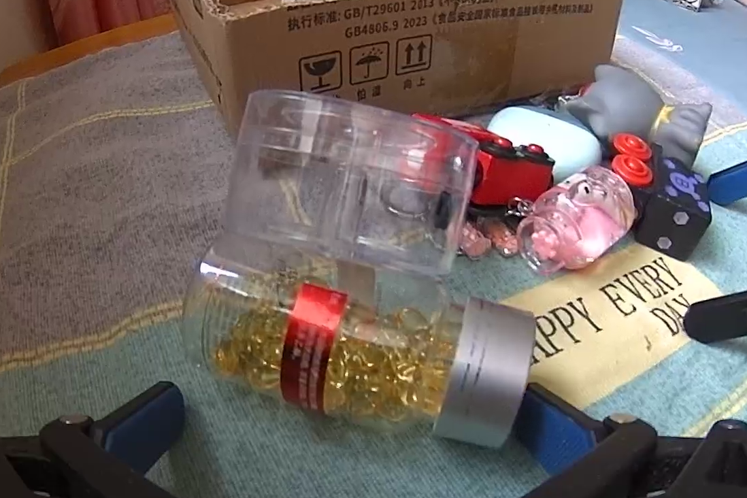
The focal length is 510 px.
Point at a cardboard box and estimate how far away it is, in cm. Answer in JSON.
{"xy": [504, 23], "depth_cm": 23.2}
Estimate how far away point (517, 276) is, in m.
0.187
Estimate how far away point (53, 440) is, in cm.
8.2
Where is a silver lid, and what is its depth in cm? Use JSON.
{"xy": [489, 373], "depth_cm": 11.5}
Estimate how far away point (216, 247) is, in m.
0.136
